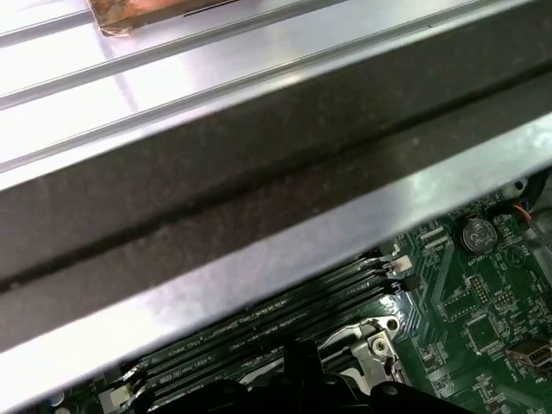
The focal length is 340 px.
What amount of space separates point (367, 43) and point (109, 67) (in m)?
0.171

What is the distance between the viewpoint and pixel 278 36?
0.228 meters

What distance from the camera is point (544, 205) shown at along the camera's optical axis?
0.219m

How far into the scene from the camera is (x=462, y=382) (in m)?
0.179

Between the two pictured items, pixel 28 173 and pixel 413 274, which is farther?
pixel 28 173

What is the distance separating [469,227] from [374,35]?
0.143m

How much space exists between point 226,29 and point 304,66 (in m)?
0.057

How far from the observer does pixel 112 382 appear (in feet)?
0.479

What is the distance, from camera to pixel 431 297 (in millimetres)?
185

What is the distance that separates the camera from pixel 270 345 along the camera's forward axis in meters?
0.172

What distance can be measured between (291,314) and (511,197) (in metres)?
0.159

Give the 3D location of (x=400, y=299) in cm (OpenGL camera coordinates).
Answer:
(6.8, -4.8, -18.3)

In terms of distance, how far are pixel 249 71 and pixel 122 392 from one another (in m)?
0.193

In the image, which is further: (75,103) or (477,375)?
(75,103)

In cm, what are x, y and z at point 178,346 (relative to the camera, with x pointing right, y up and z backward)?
(-4.6, -6.4, -16.1)

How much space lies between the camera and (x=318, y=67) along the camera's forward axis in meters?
0.227

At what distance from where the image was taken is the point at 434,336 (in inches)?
7.15

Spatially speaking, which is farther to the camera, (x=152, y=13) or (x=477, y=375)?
(x=152, y=13)

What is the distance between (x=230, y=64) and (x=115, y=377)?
188 millimetres

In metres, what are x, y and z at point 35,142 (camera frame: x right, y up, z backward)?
(-0.145, 0.042, -0.204)

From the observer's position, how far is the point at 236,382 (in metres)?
0.105
